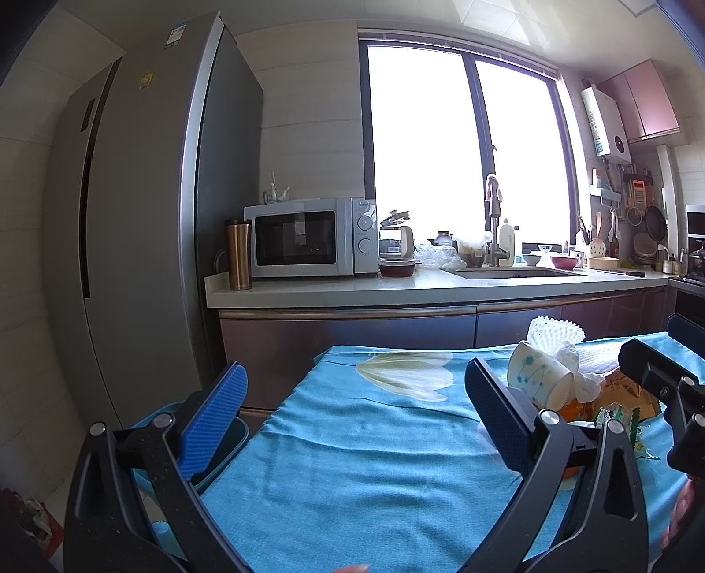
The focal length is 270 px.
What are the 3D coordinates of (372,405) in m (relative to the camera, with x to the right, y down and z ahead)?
(0.023, 0.153, 0.322)

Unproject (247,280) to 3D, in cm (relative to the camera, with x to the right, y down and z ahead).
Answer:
(-30.7, -1.2, 73.6)

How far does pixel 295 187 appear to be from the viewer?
1.176m

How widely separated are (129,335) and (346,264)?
73.0 centimetres

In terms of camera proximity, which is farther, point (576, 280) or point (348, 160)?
point (348, 160)

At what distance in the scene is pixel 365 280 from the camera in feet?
2.765

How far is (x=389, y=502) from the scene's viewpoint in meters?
0.172

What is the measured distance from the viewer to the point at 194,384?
0.627 m

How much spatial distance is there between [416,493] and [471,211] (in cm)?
139.7

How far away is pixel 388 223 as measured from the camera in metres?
1.128

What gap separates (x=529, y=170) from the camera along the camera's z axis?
1.296 meters

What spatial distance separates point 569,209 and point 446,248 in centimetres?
109.4

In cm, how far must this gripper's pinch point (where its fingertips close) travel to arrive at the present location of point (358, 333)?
57.2

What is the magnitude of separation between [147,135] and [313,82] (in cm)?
91.4

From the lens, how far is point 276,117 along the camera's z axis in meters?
1.113

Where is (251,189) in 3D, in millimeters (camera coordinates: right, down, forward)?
(-446, -413, 1066)

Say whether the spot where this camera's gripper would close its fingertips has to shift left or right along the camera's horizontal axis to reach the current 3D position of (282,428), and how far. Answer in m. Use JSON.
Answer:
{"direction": "left", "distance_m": 0.083}

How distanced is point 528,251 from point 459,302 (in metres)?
0.937

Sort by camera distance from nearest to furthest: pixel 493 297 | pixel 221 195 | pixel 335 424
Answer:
pixel 335 424 < pixel 493 297 < pixel 221 195

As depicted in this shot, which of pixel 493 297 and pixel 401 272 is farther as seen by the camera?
pixel 401 272

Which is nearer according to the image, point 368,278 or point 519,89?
point 368,278

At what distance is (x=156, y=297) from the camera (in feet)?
1.924

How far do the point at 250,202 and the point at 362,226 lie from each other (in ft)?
1.755

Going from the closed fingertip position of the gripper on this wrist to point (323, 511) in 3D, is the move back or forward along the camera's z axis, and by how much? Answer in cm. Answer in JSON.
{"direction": "forward", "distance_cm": 3.2}

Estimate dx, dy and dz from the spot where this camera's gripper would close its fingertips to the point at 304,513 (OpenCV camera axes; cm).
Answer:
(-4.1, 15.0, 2.9)

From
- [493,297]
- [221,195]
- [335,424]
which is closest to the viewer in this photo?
[335,424]

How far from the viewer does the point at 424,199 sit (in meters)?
1.309
